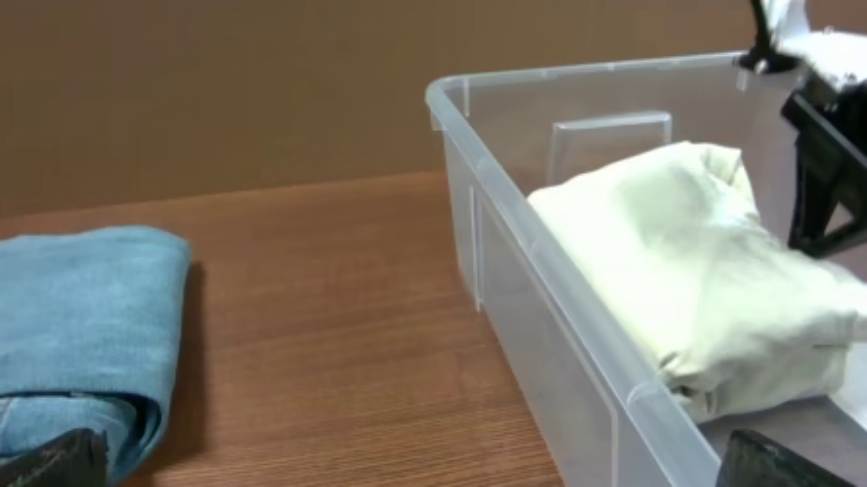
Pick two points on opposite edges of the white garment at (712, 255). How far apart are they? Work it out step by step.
Physical span ≈ 16.0 cm
Edge pixels: (635, 157), (822, 395)
Span in the image = √((822 − 635)² + (395 − 157)²) = 303 px
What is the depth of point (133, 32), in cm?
52.6
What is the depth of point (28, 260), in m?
0.423
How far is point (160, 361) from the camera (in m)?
0.334
